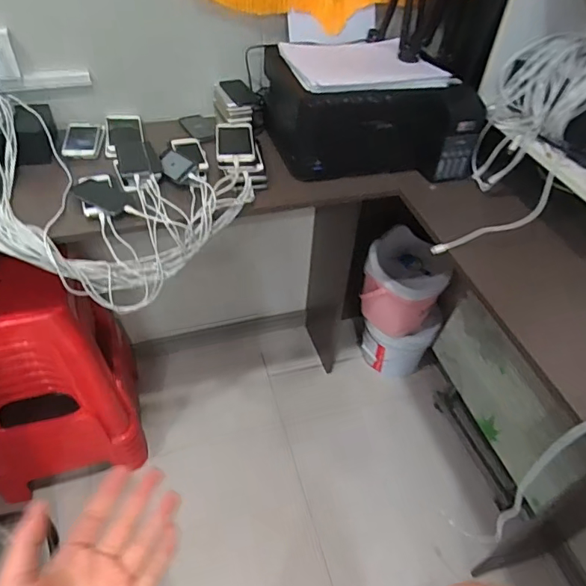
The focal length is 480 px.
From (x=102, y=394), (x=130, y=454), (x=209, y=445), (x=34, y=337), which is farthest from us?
(x=209, y=445)

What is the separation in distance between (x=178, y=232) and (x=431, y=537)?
3.457ft

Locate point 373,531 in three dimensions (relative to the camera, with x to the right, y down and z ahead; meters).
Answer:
(0.219, 0.649, 1.302)

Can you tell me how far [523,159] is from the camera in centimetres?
89.2

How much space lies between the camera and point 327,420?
153.8cm

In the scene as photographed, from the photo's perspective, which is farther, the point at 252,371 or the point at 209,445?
the point at 252,371

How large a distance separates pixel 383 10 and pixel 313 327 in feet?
3.303

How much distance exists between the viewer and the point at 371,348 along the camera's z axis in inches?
64.54

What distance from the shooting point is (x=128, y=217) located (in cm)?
85.5

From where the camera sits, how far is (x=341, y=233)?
1349mm

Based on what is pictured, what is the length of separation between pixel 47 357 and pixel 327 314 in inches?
34.61

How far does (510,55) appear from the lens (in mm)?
933

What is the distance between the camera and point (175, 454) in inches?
56.08

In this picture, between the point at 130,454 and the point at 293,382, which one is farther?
the point at 293,382

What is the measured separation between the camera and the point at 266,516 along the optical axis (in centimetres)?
133.9

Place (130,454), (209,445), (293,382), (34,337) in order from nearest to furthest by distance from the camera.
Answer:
(34,337) → (130,454) → (209,445) → (293,382)

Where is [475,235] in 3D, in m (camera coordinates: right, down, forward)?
(0.322, -0.102, 0.841)

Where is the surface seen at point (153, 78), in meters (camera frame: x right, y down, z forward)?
(-0.311, -0.480, 1.066)

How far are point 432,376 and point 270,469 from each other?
0.615 metres

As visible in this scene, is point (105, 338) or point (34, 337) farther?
point (105, 338)

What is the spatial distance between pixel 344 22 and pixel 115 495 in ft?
3.488

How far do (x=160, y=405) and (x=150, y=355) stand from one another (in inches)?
8.10

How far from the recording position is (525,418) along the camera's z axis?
122.0 cm
